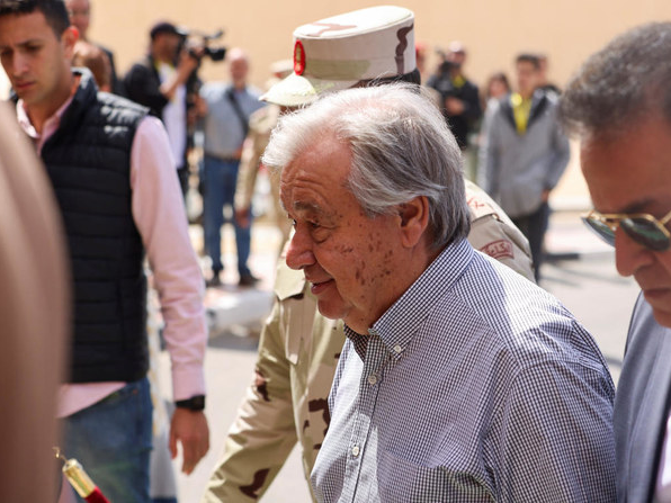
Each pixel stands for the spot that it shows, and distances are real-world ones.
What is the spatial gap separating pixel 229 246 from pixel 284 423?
9.96 m

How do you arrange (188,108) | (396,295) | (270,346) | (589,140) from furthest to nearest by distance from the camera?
(188,108) → (270,346) → (396,295) → (589,140)

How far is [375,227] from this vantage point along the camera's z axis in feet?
6.27

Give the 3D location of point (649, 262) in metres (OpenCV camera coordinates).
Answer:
(0.44, 0.02, 1.36)

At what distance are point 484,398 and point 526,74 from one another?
296 inches

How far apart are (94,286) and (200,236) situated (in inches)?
398

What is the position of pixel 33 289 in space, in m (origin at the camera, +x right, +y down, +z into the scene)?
(-0.18, 0.02, 0.58)

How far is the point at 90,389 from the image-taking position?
2.93 metres

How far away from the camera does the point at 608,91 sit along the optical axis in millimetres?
1307

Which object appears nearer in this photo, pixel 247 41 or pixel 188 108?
pixel 188 108

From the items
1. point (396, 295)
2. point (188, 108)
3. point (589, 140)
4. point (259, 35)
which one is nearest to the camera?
point (589, 140)

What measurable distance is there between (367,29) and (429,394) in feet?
3.82

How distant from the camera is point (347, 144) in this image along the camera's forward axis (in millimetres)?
1903

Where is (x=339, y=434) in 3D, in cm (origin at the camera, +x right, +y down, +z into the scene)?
(1, 38, 197)

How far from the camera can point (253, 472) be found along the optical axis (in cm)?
259

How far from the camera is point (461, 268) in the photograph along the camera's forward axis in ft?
6.30

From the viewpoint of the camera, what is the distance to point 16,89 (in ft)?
10.1

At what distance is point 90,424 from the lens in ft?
9.56

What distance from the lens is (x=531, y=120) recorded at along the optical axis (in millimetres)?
8470

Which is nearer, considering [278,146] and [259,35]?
[278,146]

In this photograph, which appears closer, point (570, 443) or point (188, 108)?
point (570, 443)

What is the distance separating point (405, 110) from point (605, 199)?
0.65 m

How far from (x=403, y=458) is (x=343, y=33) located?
1.26 m
